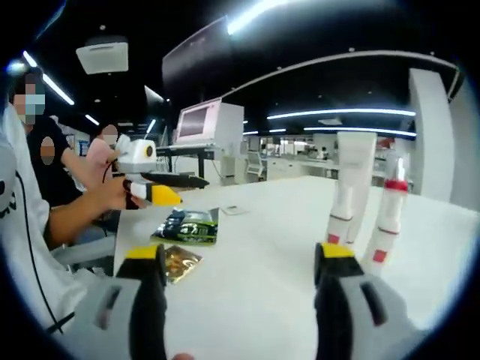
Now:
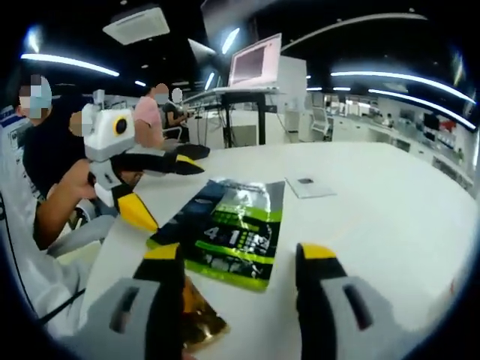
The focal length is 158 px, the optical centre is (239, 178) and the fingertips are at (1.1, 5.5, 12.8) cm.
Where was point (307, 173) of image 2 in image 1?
[234, 203]
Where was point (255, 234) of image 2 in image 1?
[205, 232]
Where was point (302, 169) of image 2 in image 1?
[231, 202]
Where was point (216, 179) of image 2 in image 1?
[177, 209]
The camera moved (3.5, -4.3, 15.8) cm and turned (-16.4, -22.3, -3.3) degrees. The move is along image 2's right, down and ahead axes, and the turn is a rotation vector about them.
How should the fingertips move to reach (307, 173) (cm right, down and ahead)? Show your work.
Match in image 1: (234, 203)
Lens distortion: too large to triangulate
Estimated depth ≈ 27.1 cm
Right of the camera ≈ 12.4 cm
Down from the camera ≈ -1.0 cm
Offset = (right, down, depth) − fingertips = (12.4, -1.0, 27.1) − (1.1, 5.5, 12.8) = (11.3, -6.5, 14.3) cm
Would the fingertips close on that exact spot? no
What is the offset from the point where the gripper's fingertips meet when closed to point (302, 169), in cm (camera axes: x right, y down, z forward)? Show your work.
Match in image 1: (231, 202)
Lens distortion: small
Corrected for the turn = (231, 202) rotated by (16.4, 22.3, 3.3) degrees = (295, 157)
Shift in y = 157 − 169 = -12 px
Pixels from centre = 157 − 178 = -21 px
Depth = (focal length × move down − pixels from centre × move ahead) / shift = (158 × (-4.3) − (-21) × 15.8) / (-12) = (-679.4 − (-331.8)) / (-12) = -347.6 / (-12) = 29.0 cm
Right of the camera ≈ 12.2 cm
Down from the camera ≈ -1.7 cm
Offset = (right, down, depth) − fingertips = (12.2, -1.7, 29.0) − (1.1, 5.5, 12.8) = (11.1, -7.2, 16.2) cm
Would the fingertips close on that exact spot? no
